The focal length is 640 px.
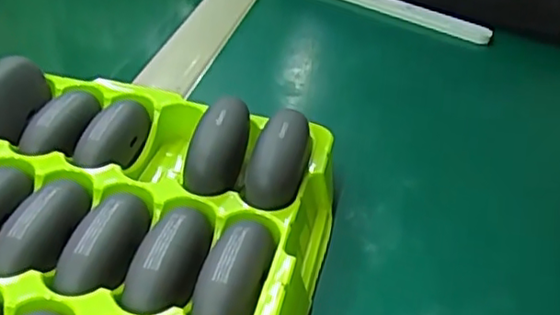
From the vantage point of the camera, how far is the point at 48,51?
944 millimetres

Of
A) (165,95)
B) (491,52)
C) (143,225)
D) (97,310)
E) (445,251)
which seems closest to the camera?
(97,310)

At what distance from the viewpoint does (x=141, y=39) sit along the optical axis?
0.94 meters

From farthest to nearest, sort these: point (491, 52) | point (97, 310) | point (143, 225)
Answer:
point (491, 52)
point (143, 225)
point (97, 310)

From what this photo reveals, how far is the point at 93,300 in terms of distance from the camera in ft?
0.83

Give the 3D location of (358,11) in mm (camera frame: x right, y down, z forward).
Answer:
(71, -132, 578)

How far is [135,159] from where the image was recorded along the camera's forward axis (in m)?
0.35

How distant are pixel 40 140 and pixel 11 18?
66.1 centimetres

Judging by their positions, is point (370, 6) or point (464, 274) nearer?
point (464, 274)

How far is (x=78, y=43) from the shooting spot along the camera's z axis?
93.4cm

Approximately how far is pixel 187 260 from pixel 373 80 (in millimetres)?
272

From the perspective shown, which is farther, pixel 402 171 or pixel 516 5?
pixel 516 5

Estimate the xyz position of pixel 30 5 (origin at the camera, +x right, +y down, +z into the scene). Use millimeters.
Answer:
(-348, -212, 892)

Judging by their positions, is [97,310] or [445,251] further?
[445,251]

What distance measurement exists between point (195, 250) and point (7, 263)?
78 mm

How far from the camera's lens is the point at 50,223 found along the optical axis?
28.4cm

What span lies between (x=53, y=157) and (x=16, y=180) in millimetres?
21

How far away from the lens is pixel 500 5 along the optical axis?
1.825 feet

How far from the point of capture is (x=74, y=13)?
900mm

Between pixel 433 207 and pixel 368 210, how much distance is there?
43mm

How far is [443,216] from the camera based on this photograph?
36.5 centimetres

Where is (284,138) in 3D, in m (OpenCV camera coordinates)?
(0.002, -0.010, 0.318)

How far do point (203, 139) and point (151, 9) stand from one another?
2.060ft
